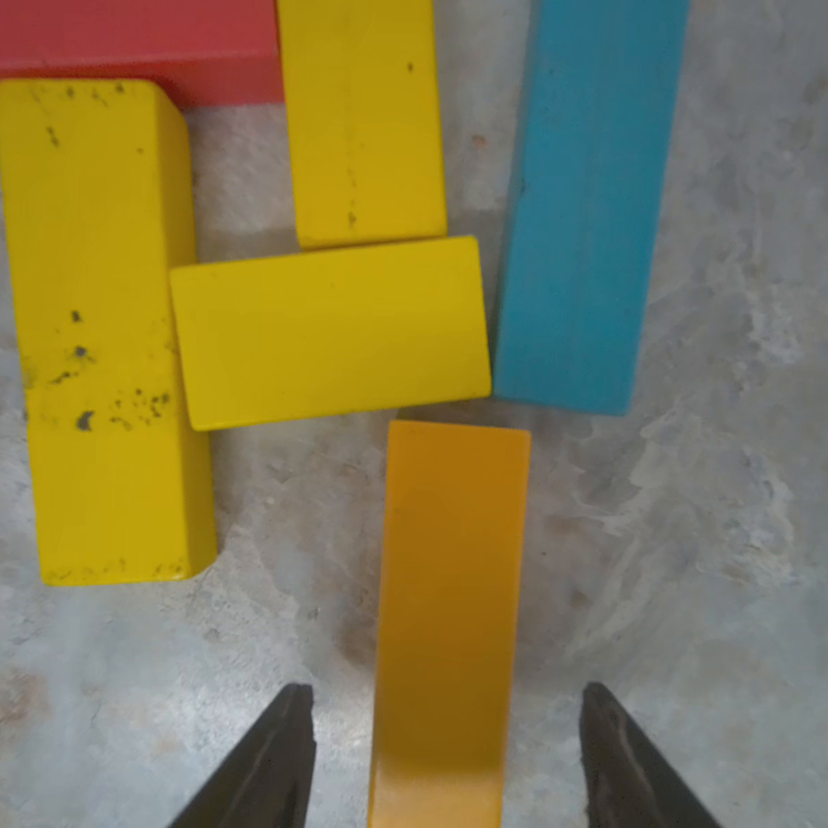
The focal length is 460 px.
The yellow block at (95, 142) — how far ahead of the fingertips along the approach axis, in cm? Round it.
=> 4 centimeters in the pointing direction.
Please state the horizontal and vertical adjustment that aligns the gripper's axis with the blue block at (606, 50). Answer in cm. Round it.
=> To center the blue block at (606, 50) on the tool axis, the gripper moves 3 centimeters to the right and 11 centimeters up.
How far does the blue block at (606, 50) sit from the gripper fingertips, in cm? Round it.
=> The fingertips are 13 centimeters from the blue block at (606, 50).
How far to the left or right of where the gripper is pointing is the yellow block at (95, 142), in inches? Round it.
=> About 3 inches to the left, I think.
